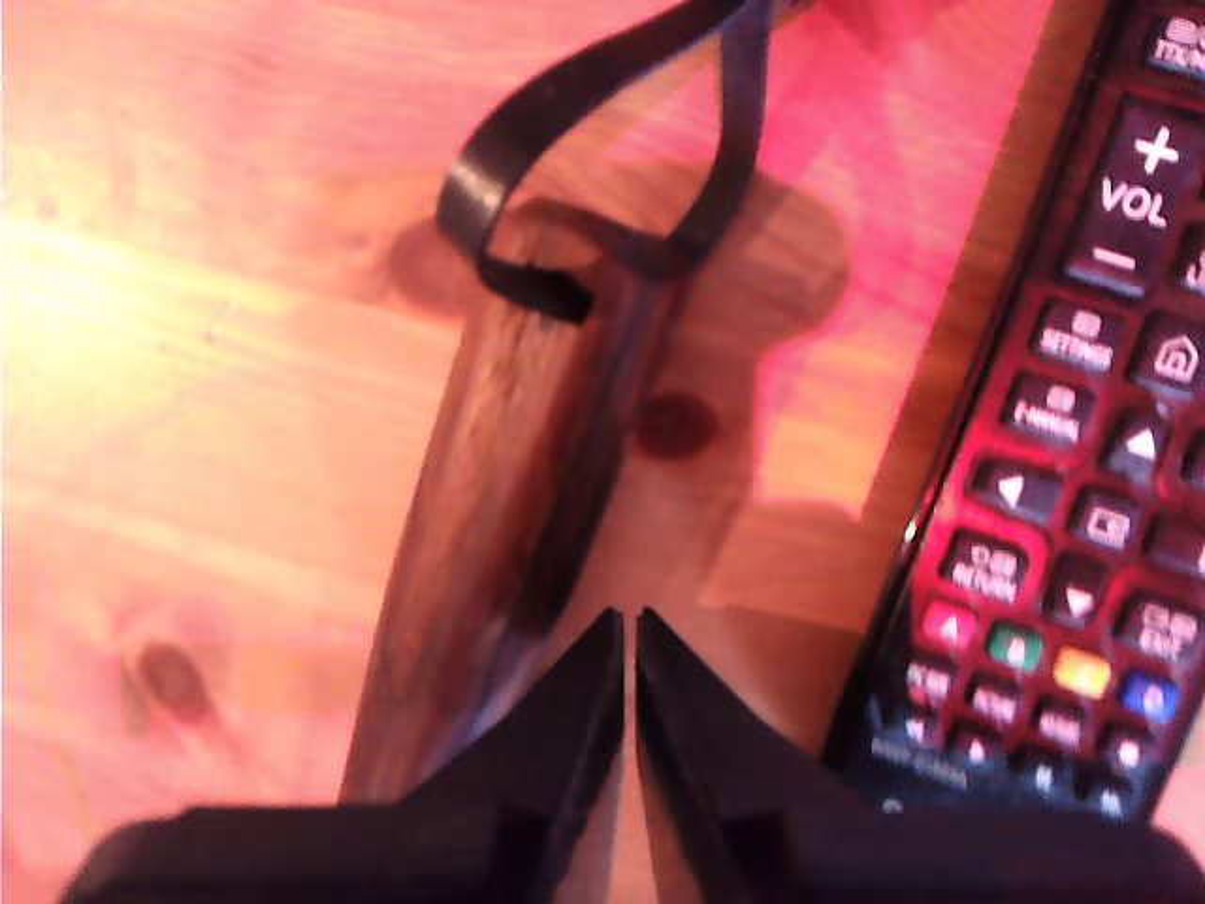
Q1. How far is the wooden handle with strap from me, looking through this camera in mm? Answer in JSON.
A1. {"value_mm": 121}

